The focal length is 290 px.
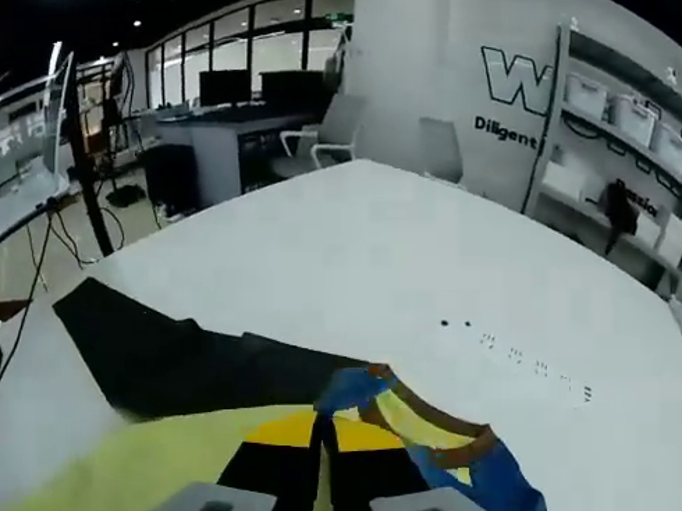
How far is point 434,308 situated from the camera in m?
0.360

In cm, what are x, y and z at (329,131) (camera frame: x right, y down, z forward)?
(-7.0, -86.2, 190.9)

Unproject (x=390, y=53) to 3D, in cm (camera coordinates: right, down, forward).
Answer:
(42.7, -164.0, 194.5)

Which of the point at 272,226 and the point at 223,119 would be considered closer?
the point at 272,226

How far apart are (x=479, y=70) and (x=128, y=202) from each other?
3488mm

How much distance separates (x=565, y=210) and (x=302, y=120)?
6.995ft

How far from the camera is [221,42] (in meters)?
3.463

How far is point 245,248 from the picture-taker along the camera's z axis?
43.3 centimetres

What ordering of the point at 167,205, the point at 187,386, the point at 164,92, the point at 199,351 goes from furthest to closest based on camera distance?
the point at 164,92, the point at 167,205, the point at 199,351, the point at 187,386

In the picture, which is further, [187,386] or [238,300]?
[238,300]

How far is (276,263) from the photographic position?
40.6 centimetres

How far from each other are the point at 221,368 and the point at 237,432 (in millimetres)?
67

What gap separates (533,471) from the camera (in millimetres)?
173

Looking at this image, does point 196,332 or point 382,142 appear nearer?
point 196,332

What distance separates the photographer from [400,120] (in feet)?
7.223

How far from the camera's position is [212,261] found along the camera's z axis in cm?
39.7

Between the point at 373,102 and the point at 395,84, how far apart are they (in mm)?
247

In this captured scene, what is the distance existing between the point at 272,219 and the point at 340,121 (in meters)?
1.587

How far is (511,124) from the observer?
1893mm

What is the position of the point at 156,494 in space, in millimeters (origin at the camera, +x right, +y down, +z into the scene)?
(-138, 180, 132)

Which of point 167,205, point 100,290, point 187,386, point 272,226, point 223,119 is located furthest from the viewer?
point 167,205

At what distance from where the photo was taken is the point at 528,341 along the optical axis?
0.320 m

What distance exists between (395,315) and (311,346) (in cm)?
11.2
